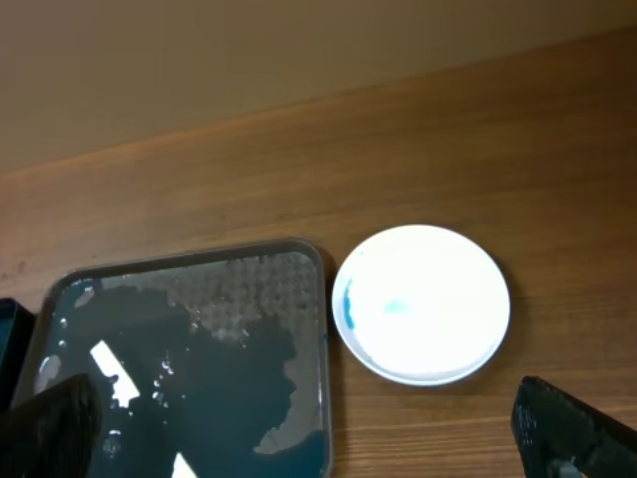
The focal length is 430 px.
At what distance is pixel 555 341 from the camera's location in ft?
1.45

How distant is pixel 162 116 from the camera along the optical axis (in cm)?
70.8

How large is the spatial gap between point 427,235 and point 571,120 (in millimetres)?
268

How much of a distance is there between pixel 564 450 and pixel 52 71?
0.75 m

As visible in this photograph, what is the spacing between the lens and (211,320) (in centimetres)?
53.2

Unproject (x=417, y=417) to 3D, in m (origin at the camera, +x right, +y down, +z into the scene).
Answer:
(0.098, 0.178, 0.432)

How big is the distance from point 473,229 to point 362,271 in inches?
5.69

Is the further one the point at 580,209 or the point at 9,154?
the point at 9,154

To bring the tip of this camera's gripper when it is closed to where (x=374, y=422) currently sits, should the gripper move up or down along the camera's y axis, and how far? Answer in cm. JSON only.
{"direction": "down", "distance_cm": 15.2}

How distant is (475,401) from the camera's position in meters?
0.43

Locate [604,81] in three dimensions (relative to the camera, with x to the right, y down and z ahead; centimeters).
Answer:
(39.5, -21.8, 60.0)

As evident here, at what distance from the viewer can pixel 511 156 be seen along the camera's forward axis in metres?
0.57

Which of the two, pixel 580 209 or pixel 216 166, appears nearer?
pixel 580 209

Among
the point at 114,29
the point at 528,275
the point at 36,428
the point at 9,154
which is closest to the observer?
the point at 36,428

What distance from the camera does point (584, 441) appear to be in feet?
0.24

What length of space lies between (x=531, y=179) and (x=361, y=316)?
27.8cm

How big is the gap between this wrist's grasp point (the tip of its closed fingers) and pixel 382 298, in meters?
0.41

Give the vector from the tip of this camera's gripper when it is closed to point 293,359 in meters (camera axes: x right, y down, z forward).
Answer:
(-0.025, 0.101, 0.392)

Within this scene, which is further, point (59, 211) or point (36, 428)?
point (59, 211)

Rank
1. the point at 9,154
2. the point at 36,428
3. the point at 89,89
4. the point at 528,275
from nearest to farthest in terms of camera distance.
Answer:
1. the point at 36,428
2. the point at 528,275
3. the point at 89,89
4. the point at 9,154

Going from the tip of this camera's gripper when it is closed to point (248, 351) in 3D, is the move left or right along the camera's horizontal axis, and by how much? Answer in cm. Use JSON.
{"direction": "left", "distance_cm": 7.9}

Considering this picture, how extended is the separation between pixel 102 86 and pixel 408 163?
1.560 ft

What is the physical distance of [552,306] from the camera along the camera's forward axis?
0.46 m

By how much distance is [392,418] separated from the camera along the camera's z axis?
43.6 centimetres

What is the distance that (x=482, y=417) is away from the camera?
421 mm

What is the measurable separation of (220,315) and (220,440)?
0.14 meters

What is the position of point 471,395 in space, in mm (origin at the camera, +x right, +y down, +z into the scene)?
(153, 156, 433)
